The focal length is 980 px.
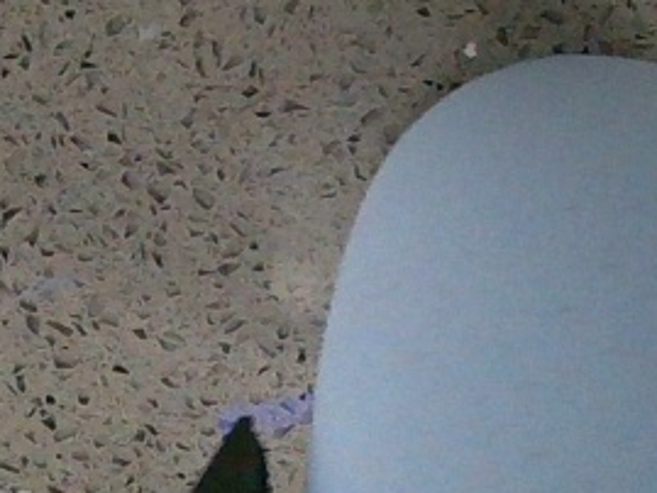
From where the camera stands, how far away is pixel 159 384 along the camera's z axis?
148 mm

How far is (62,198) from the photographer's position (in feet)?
0.458

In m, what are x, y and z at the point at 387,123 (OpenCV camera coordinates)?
(0.008, -0.018, 0.143)

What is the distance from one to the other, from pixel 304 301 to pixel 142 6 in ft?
0.161

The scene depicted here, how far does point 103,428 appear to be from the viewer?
0.488ft

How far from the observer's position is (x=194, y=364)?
14.7 centimetres

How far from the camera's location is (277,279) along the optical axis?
146 mm

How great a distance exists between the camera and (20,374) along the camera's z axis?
0.145 meters

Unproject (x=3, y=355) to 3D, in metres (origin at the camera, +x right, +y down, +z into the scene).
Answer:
(-0.049, 0.016, 0.144)

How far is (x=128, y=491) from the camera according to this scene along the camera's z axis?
0.152 m

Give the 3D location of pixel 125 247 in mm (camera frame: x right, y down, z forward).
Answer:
(-30, 0, 142)

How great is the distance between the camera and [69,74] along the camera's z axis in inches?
5.33

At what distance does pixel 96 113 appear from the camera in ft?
0.448

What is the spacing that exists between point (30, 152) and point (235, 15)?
0.035 meters

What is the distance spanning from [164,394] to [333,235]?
0.036 m

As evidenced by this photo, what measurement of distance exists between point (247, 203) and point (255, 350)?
0.90 inches

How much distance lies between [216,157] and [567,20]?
5.5 cm
